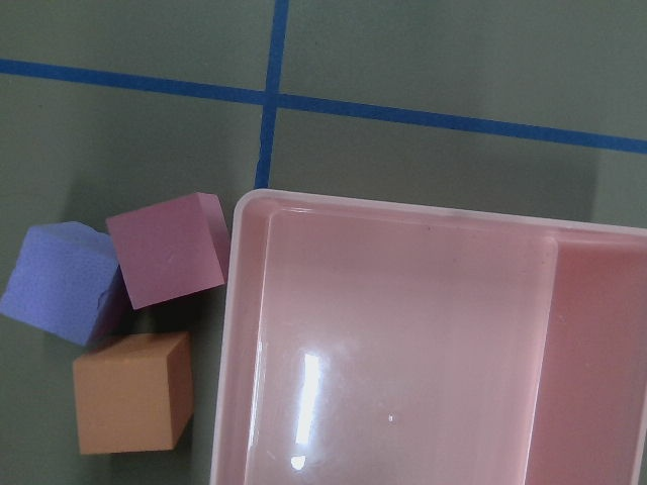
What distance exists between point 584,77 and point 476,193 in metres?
0.120

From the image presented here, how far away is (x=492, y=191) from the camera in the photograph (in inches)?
14.09

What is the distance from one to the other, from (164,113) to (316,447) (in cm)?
28.1

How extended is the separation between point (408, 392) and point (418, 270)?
0.318 ft

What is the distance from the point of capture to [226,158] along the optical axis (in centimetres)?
34.8

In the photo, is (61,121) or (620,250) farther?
(61,121)

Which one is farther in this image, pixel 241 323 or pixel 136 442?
pixel 136 442

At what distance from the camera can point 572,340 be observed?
0.339 metres

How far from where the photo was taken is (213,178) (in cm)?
34.9

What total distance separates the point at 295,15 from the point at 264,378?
0.274 m

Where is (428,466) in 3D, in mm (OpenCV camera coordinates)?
(83, 180, 371)

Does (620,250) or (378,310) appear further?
(378,310)

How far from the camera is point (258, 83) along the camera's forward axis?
345 millimetres

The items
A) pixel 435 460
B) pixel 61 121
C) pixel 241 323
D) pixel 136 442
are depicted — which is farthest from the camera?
pixel 435 460

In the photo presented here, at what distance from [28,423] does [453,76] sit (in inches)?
16.53

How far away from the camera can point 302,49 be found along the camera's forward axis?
344 mm

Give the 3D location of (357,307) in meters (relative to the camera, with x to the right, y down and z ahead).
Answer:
(0.026, 0.052, 0.359)

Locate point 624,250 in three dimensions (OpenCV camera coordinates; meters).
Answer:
(0.195, 0.006, 0.301)

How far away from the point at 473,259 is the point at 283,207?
151 mm

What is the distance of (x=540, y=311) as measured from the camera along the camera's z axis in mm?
365

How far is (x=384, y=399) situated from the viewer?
36.6 cm

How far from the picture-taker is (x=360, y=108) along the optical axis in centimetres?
34.9

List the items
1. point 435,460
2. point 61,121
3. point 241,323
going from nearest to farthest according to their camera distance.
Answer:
1. point 241,323
2. point 61,121
3. point 435,460
